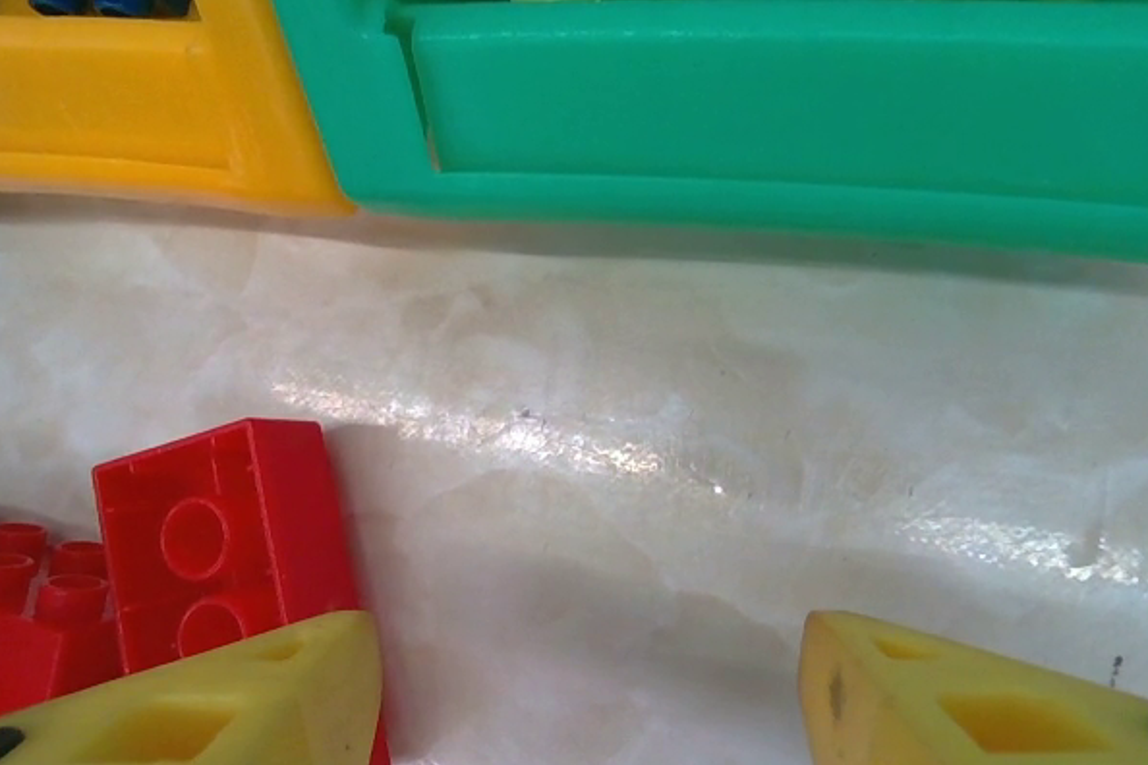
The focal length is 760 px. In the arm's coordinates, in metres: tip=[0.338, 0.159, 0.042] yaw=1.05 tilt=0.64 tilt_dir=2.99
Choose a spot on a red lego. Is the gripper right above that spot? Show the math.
Red lego: at (223, 528)
Going straight down, the gripper lands at: (641, 605)
Offset right in the image ≈ -0.065 m
Offset up in the image ≈ 0.012 m
Image right, in the arm's axes = (cos(yaw), sin(yaw)) = (cos(1.05), sin(1.05)) = (0.498, 0.867)
Image up, in the arm's axes = (-sin(yaw), cos(yaw)) = (-0.867, 0.498)
Move = offset right * image right + offset up * image up = -0.065 * (0.498, 0.867) + 0.012 * (-0.867, 0.498) = (-0.043, -0.050) m
Goal = tip + move = (0.338, 0.159) + (-0.043, -0.050) = (0.295, 0.109) m
Length of the move = sqrt((-0.043)^2 + (-0.050)^2) = 0.066 m
Lined up (within 0.02 m)? 0.066 >= 0.02, so no
